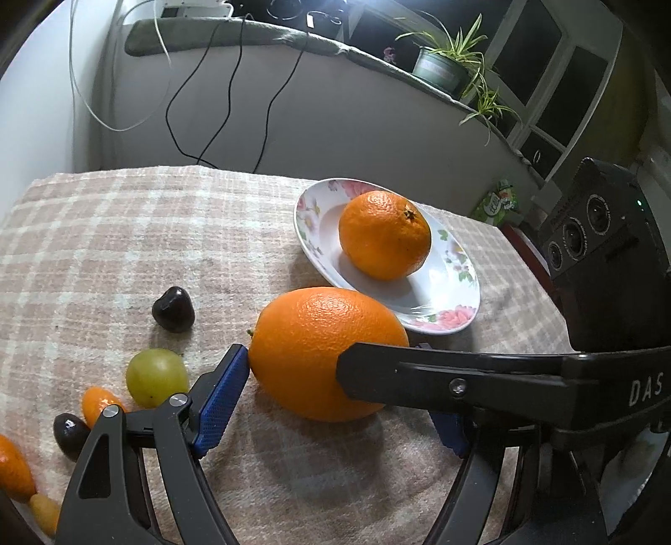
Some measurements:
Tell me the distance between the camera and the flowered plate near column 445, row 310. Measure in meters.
roughly 0.190m
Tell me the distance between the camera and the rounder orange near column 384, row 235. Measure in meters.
roughly 0.170m
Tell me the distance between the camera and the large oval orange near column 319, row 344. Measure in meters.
roughly 0.092m
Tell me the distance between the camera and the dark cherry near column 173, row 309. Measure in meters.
roughly 0.119m
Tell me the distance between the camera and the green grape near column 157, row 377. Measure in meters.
roughly 0.090m
